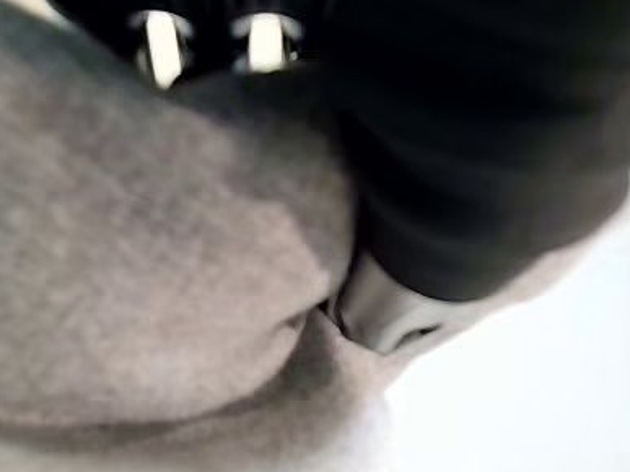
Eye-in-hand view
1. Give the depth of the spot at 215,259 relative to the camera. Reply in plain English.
The camera is 78 millimeters from the spot at 215,259.
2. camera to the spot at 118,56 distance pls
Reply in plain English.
Depth: 75 millimeters.
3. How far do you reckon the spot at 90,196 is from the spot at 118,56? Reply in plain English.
About 22 millimeters.
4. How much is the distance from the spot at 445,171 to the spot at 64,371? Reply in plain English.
It's about 63 millimeters.
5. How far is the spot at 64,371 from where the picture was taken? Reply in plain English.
Close to 72 millimeters.
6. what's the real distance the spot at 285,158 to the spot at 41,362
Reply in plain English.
roughly 49 millimeters
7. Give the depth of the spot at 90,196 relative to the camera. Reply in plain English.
72 millimeters from the camera.
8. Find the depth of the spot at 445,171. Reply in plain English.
Its depth is about 70 millimeters.
